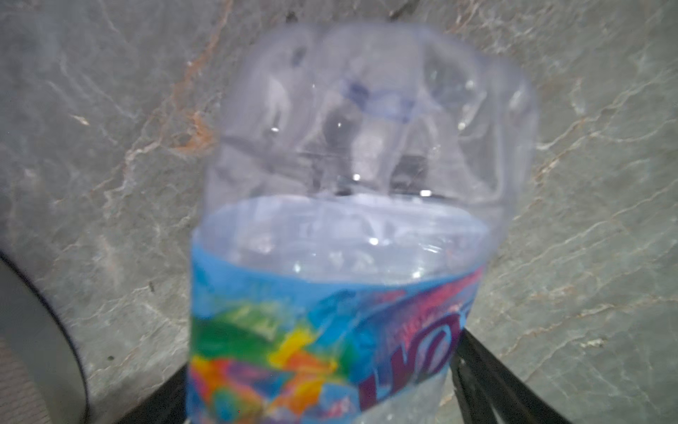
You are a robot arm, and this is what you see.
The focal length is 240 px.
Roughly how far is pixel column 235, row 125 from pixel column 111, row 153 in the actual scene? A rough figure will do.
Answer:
0.06 m
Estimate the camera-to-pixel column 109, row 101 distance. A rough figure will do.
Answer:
0.09 m
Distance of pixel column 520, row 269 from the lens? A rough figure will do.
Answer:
0.11 m
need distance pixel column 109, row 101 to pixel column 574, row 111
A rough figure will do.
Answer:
0.18 m
